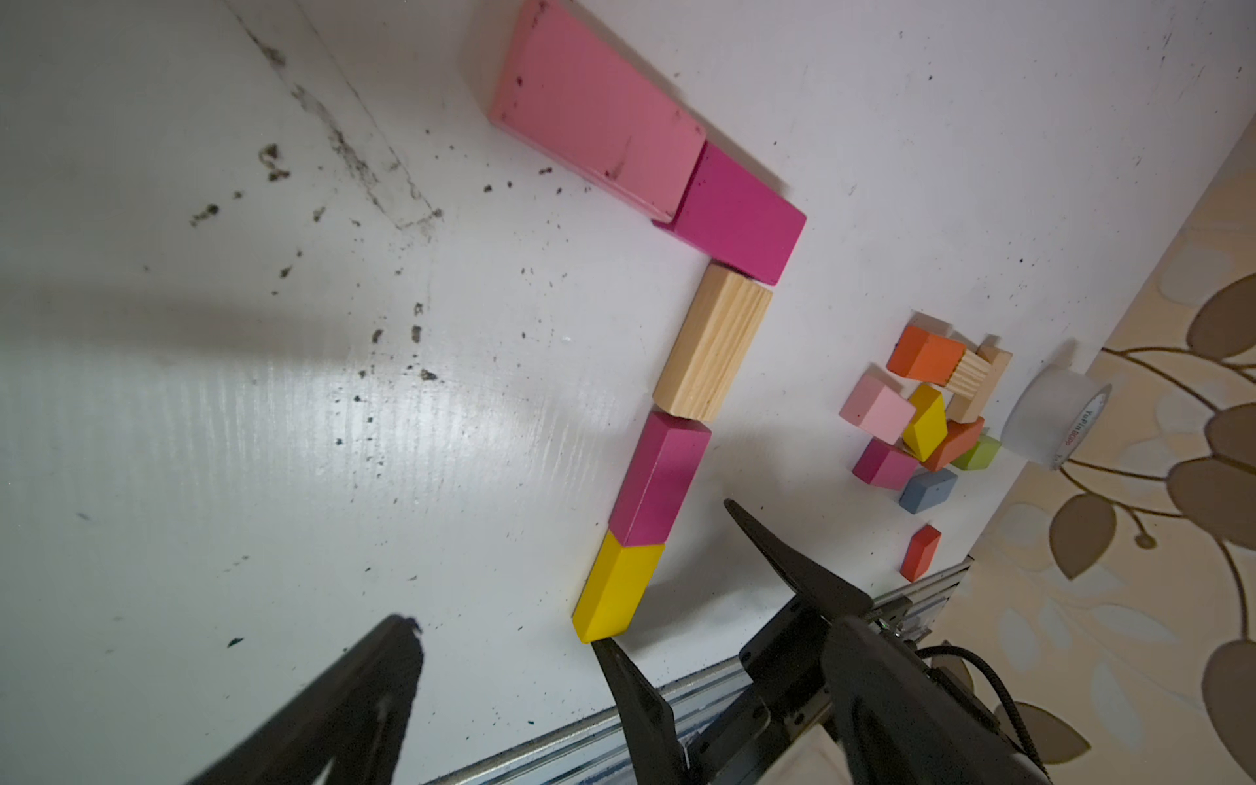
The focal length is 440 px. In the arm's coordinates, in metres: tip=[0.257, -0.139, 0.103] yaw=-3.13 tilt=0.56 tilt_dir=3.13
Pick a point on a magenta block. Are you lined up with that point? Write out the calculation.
Magenta block: pixel (739, 222)
Going straight down, the gripper lands at: (498, 435)
Error right in the image ≈ 0.091 m
Error up in the image ≈ 0.066 m
Image right, in the arm's axes = (cos(yaw), sin(yaw)) = (cos(-3.13), sin(-3.13)) = (-1.000, -0.012)
Image up, in the arm's axes = (-sin(yaw), cos(yaw)) = (0.012, -1.000)
Move = error right × image right + error up × image up = 0.091 × (-1.000, -0.012) + 0.066 × (0.012, -1.000) = (-0.090, -0.067) m
Target = tip + move = (0.257, -0.139) + (-0.090, -0.067) = (0.167, -0.206) m
Distance to move = √((-0.090)² + (-0.067)²) = 0.112 m
Lined up (within 0.02 m)? 0.112 ≥ 0.02, so no
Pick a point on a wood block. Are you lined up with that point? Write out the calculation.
Wood block: pixel (730, 301)
Going straight down, the gripper lands at: (498, 435)
Error right in the image ≈ 0.092 m
Error up in the image ≈ 0.038 m
Image right, in the arm's axes = (cos(yaw), sin(yaw)) = (cos(-3.13), sin(-3.13)) = (-1.000, -0.012)
Image up, in the arm's axes = (-sin(yaw), cos(yaw)) = (0.012, -1.000)
Move = error right × image right + error up × image up = 0.092 × (-1.000, -0.012) + 0.038 × (0.012, -1.000) = (-0.092, -0.039) m
Target = tip + move = (0.257, -0.139) + (-0.092, -0.039) = (0.165, -0.178) m
Distance to move = √((-0.092)² + (-0.039)²) = 0.100 m
Lined up (within 0.02 m)? 0.100 ≥ 0.02, so no
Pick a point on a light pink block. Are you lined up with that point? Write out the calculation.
Light pink block: pixel (878, 410)
Going straight down, the gripper lands at: (498, 435)
Error right in the image ≈ 0.227 m
Error up in the image ≈ -0.049 m (measured parallel to the ground, though from here the point appears above the landing spot)
Image right, in the arm's axes = (cos(yaw), sin(yaw)) = (cos(-3.13), sin(-3.13)) = (-1.000, -0.012)
Image up, in the arm's axes = (-sin(yaw), cos(yaw)) = (0.012, -1.000)
Move = error right × image right + error up × image up = 0.227 × (-1.000, -0.012) + (-0.049) × (0.012, -1.000) = (-0.228, 0.046) m
Target = tip + move = (0.257, -0.139) + (-0.228, 0.046) = (0.029, -0.093) m
Distance to move = √((-0.228)² + 0.046²) = 0.233 m
Lined up (within 0.02 m)? 0.233 ≥ 0.02, so no
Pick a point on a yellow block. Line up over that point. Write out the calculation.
Yellow block: pixel (621, 574)
Going straight down, the gripper lands at: (498, 435)
Error right in the image ≈ 0.046 m
Error up in the image ≈ -0.086 m
Image right, in the arm's axes = (cos(yaw), sin(yaw)) = (cos(-3.13), sin(-3.13)) = (-1.000, -0.012)
Image up, in the arm's axes = (-sin(yaw), cos(yaw)) = (0.012, -1.000)
Move = error right × image right + error up × image up = 0.046 × (-1.000, -0.012) + (-0.086) × (0.012, -1.000) = (-0.047, 0.085) m
Target = tip + move = (0.257, -0.139) + (-0.047, 0.085) = (0.210, -0.054) m
Distance to move = √((-0.047)² + 0.085²) = 0.097 m
Already lined up (within 0.02 m)? 0.097 ≥ 0.02, so no
